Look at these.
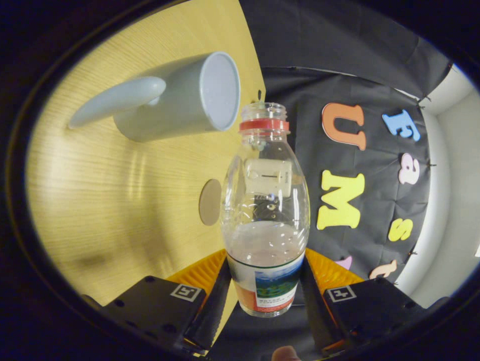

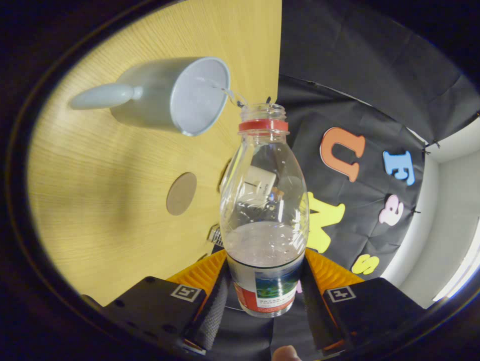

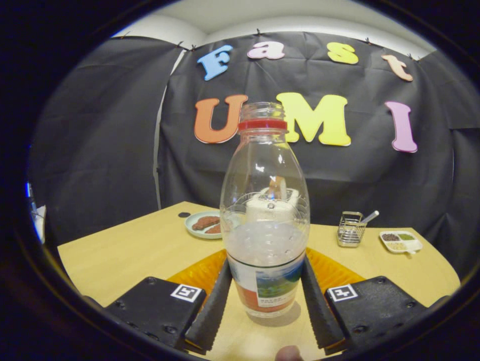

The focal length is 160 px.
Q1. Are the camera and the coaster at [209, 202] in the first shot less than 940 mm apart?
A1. yes

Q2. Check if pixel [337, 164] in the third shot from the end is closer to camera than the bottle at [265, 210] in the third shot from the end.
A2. no

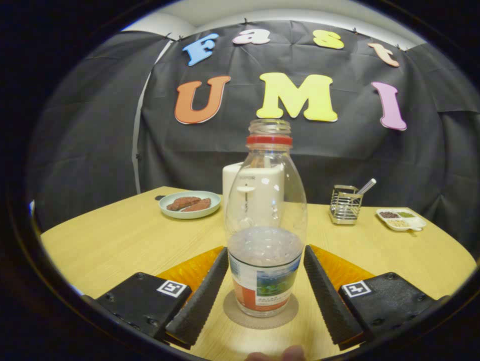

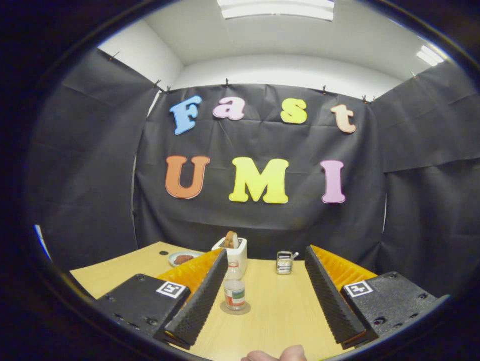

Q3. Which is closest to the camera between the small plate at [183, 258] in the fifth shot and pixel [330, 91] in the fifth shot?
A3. the small plate at [183, 258] in the fifth shot

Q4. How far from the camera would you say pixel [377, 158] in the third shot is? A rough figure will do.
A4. 514 mm

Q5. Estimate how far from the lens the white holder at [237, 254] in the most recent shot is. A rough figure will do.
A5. 583 mm

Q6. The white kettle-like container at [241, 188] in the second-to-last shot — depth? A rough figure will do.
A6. 113 mm

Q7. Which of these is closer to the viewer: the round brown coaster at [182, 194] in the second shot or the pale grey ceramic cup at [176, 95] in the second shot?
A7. the pale grey ceramic cup

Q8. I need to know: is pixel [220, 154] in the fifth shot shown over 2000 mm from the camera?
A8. no

